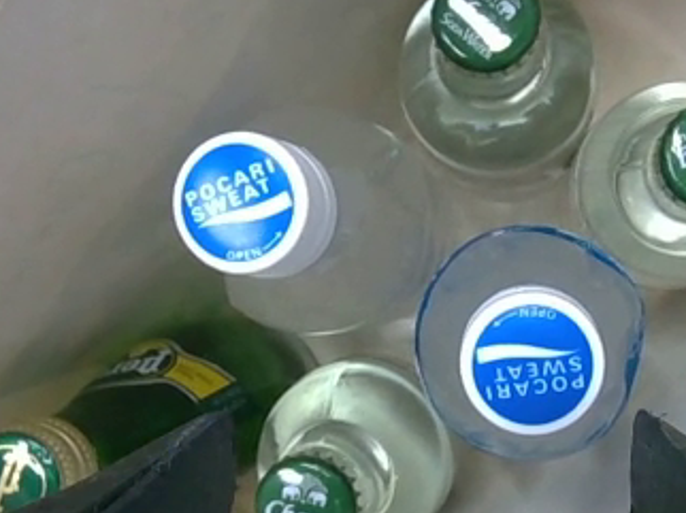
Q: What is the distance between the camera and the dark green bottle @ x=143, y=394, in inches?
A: ~10.3 inches
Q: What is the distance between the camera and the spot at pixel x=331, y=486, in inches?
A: ~8.4 inches
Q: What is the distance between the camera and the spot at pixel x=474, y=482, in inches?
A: ~12.4 inches
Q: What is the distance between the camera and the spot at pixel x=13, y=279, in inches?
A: ~8.5 inches
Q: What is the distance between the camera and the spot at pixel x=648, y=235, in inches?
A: ~9.1 inches
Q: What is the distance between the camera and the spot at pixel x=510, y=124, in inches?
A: ~9.7 inches
